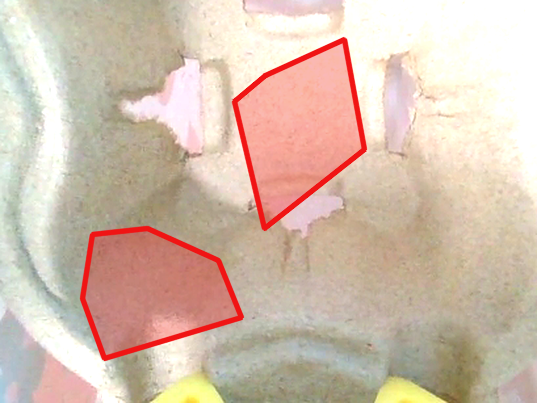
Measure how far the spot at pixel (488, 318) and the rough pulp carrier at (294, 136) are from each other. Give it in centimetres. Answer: 5.3 centimetres
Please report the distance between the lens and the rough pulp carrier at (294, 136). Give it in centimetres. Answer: 11.0 centimetres
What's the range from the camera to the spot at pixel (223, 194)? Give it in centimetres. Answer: 11.3 centimetres
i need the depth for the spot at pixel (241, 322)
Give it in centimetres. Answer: 8.9 centimetres
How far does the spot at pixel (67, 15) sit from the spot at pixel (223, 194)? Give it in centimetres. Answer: 4.6 centimetres
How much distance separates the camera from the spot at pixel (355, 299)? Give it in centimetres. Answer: 9.4 centimetres
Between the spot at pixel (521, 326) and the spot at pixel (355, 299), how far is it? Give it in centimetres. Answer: 2.9 centimetres
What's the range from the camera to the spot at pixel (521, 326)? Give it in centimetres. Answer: 8.2 centimetres
